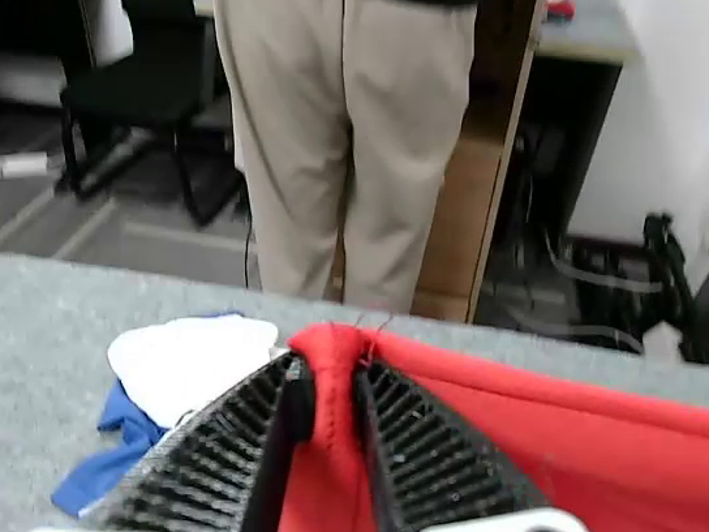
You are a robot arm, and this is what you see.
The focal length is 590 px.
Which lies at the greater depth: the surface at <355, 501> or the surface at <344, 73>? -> The surface at <344, 73>
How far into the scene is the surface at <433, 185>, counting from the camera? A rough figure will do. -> 91 centimetres
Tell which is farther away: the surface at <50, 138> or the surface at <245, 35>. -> The surface at <50, 138>
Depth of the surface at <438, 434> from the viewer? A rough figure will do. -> 10 centimetres
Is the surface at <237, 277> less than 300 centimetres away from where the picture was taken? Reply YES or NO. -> YES
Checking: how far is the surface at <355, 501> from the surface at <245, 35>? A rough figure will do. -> 75 centimetres
